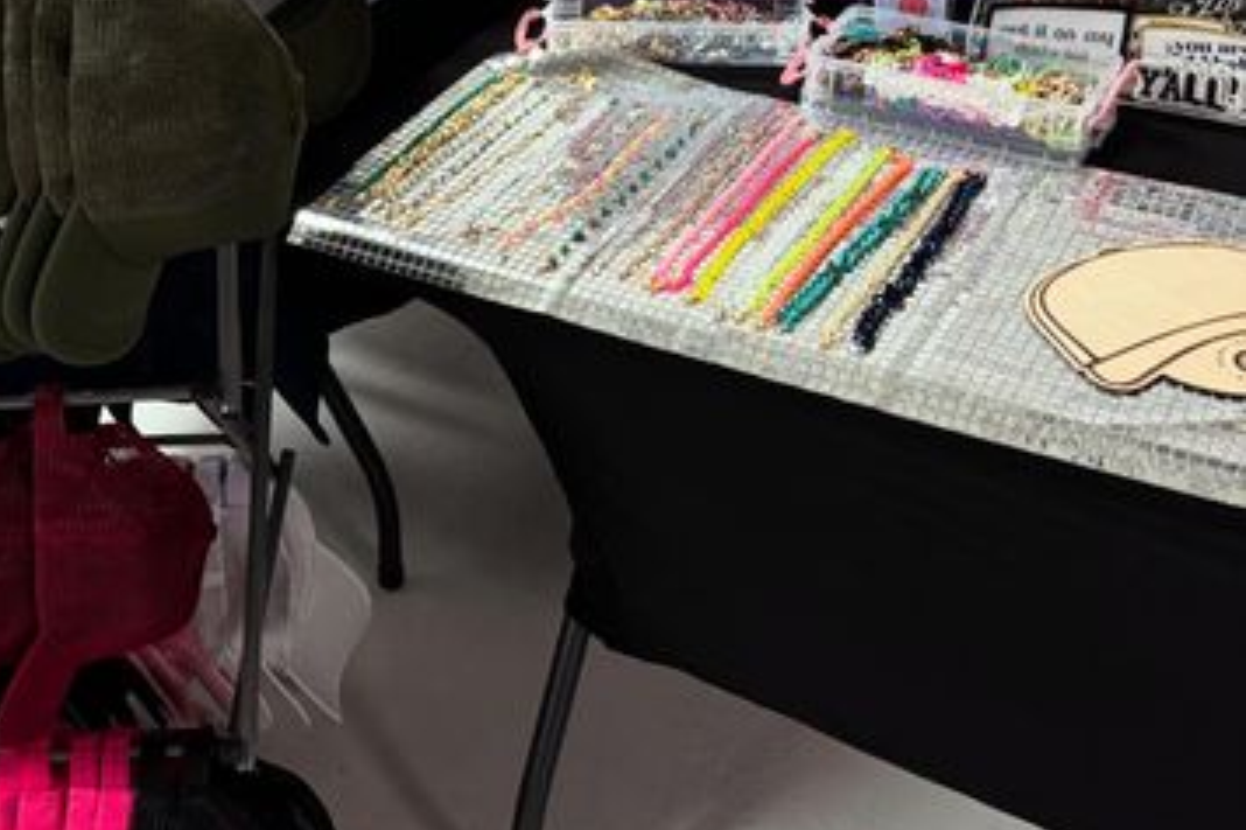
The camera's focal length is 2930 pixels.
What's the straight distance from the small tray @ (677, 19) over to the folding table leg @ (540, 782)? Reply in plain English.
Just about 0.65 m.
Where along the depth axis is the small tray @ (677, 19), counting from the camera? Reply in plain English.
Approximately 2.41 m.
